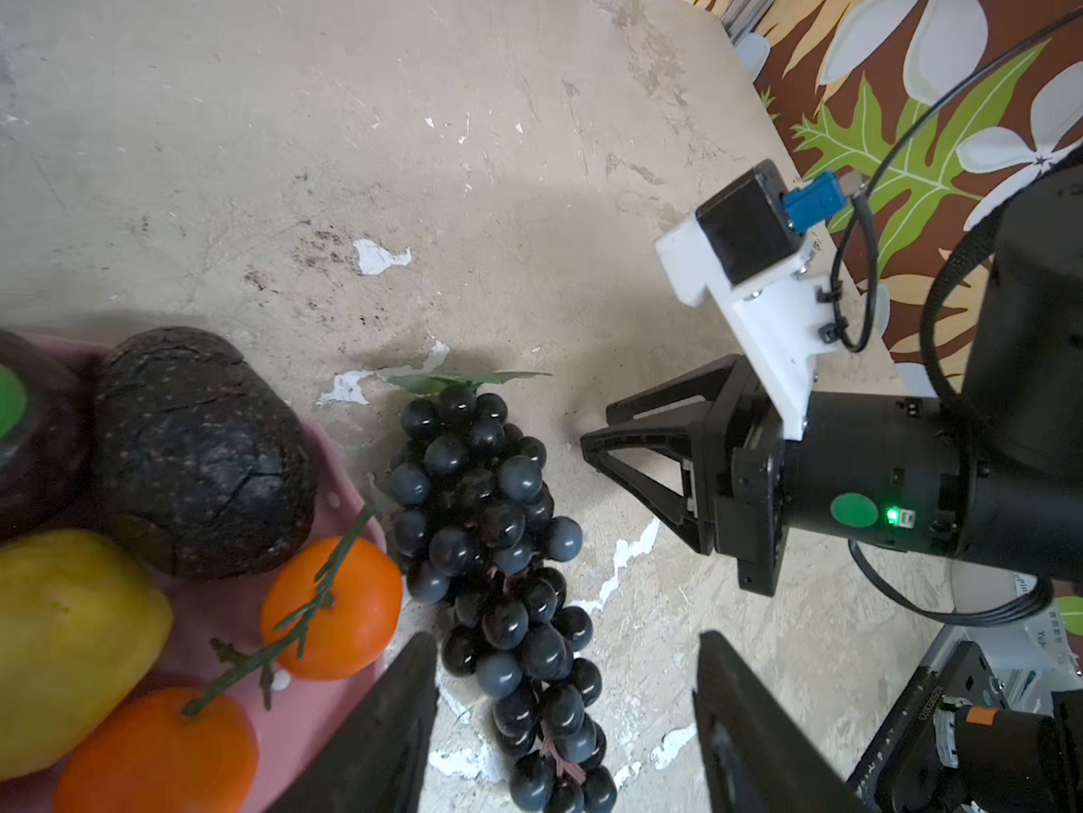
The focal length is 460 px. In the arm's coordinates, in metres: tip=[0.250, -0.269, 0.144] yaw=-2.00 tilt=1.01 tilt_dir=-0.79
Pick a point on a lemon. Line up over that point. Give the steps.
Lemon: pixel (49, 616)
Spot straight below the gripper: (417, 647)
Offset right in the image ≈ -0.104 m
Offset up in the image ≈ 0.008 m
Image right, in the arm's axes = (cos(yaw), sin(yaw)) = (cos(-2.00), sin(-2.00)) = (-0.416, -0.909)
Image up, in the arm's axes = (-sin(yaw), cos(yaw)) = (0.909, -0.416)
Move = offset right × image right + offset up × image up = -0.104 × (-0.416, -0.909) + 0.008 × (0.909, -0.416) = (0.051, 0.091) m
Goal = tip + move = (0.250, -0.269) + (0.051, 0.091) = (0.301, -0.178) m
Length of the move = √(0.051² + 0.091²) = 0.104 m
Already lined up (within 0.02 m)? 0.104 ≥ 0.02, so no
